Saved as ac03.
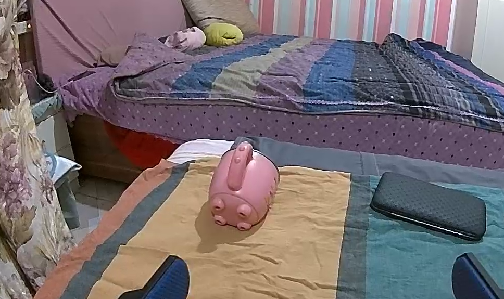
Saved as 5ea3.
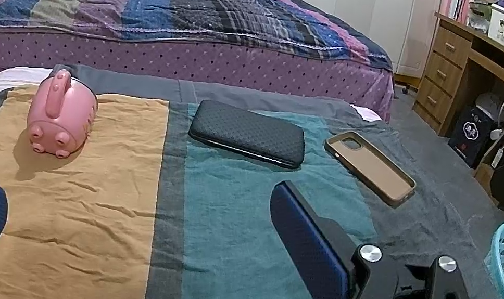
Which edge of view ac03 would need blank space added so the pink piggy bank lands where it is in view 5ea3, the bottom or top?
Bottom.
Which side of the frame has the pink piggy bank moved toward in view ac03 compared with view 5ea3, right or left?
Right.
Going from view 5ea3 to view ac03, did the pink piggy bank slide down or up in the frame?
Down.
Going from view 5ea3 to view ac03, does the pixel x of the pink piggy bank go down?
No.
